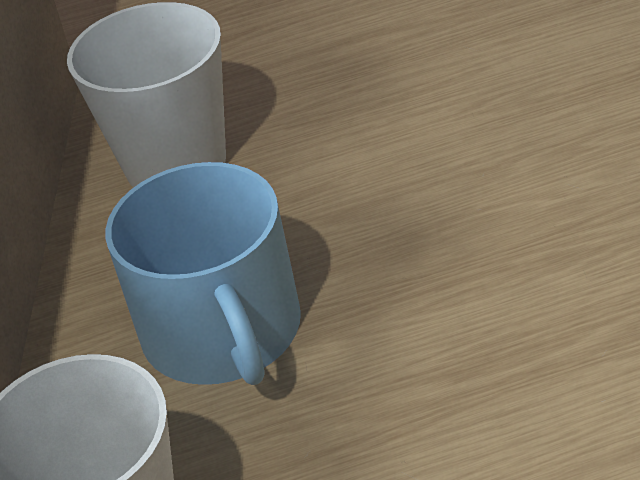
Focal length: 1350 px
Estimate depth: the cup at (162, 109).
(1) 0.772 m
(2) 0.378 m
1

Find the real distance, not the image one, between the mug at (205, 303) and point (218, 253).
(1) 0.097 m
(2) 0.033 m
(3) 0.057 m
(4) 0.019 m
1

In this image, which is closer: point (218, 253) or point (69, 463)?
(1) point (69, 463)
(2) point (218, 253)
1

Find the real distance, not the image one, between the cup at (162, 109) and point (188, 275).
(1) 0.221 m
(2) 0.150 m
2

